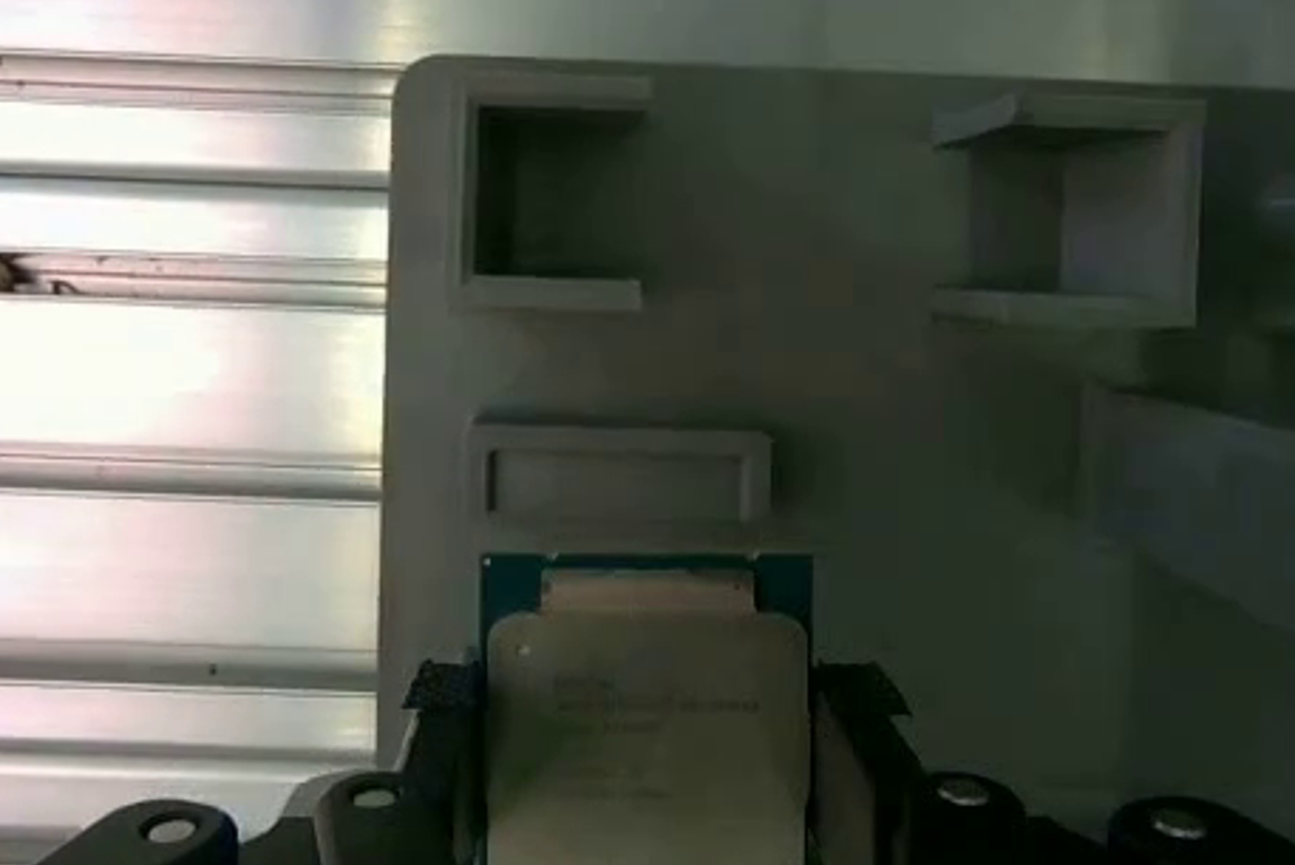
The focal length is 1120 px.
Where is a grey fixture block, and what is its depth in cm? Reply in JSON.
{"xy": [1081, 177], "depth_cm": 21.5}
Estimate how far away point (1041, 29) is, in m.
0.228
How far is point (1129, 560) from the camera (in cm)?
22.8
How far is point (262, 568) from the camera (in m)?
0.229
